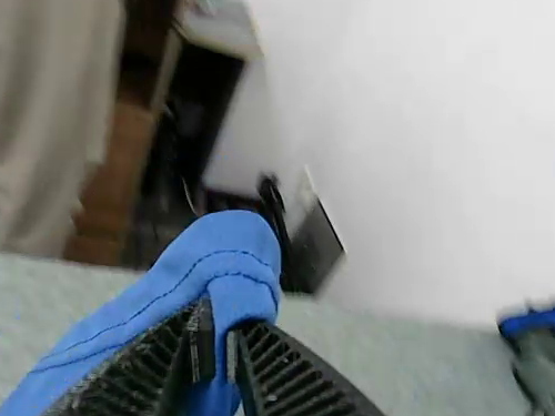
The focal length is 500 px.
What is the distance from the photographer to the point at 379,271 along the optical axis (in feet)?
3.427

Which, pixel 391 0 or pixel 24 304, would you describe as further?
pixel 391 0

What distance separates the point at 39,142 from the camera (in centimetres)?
72.7

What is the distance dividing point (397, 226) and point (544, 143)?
0.322 meters

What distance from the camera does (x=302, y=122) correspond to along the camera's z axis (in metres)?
1.385

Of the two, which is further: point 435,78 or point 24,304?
point 435,78

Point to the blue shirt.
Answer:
(218,257)

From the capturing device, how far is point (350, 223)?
3.771ft

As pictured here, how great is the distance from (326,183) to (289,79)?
1.236ft

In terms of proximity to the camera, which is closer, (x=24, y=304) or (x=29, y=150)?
(x=24, y=304)

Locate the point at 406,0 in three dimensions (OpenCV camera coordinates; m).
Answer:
(0.254, -0.410, 1.044)

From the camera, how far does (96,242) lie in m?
1.180

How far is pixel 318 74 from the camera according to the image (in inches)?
52.15

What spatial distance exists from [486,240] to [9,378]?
2.256 ft

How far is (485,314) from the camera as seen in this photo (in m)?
0.804

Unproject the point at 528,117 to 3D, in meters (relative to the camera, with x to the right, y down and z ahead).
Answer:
(0.362, -0.131, 0.769)

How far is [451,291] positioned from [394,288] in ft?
0.466

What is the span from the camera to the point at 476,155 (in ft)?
2.780
